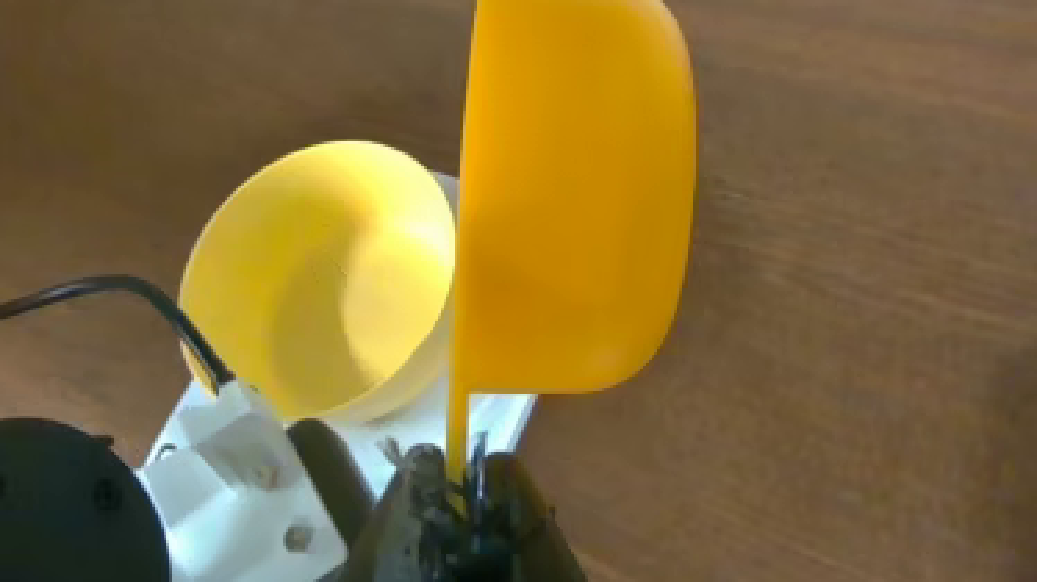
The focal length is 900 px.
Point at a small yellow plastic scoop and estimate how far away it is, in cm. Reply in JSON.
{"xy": [578, 167], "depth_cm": 9.9}
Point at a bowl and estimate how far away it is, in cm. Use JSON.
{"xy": [320, 264], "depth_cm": 40.6}
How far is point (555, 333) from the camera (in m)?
0.101
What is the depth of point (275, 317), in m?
0.396
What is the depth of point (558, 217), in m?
0.099
